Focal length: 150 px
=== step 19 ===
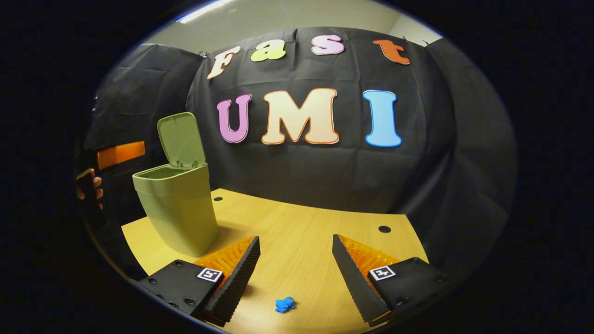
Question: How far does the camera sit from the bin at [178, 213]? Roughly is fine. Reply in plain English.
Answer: The bin at [178, 213] sits about 258 millimetres away.

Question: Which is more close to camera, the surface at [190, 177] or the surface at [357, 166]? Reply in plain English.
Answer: The surface at [190, 177] is in front.

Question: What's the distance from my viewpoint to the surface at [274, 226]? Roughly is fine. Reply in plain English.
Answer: Looks like 520 millimetres.

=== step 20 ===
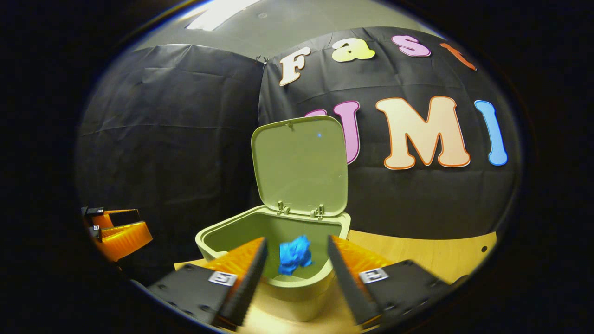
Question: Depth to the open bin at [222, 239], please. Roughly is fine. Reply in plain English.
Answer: 228 millimetres from the camera.

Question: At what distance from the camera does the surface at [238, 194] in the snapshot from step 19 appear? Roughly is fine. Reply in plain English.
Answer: 790 millimetres, roughly.

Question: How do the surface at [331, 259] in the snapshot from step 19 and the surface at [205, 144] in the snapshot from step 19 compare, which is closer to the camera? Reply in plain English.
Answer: That would be the surface at [331, 259] in the snapshot from step 19.

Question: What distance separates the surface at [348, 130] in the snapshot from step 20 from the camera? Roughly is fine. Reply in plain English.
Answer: I'd estimate 577 millimetres.

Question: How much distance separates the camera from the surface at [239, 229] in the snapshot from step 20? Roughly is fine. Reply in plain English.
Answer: It's roughly 270 millimetres from the lens.

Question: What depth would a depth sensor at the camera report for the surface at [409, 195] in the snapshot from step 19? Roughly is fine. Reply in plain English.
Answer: 563 millimetres from the camera.

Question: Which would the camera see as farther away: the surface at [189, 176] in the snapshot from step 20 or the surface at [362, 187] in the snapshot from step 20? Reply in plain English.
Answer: Looks like the surface at [189, 176] in the snapshot from step 20.

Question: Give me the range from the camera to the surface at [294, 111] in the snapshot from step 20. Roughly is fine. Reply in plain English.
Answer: 749 millimetres or so.

